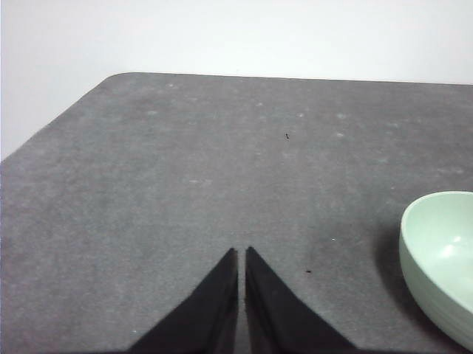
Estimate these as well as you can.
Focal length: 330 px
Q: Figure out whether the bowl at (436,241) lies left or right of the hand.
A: That's right.
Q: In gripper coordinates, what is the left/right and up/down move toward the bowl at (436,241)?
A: It's 15.6cm to the right and 7.4cm down in the gripper's frame.
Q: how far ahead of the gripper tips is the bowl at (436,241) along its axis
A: About 13.3cm, forward only.
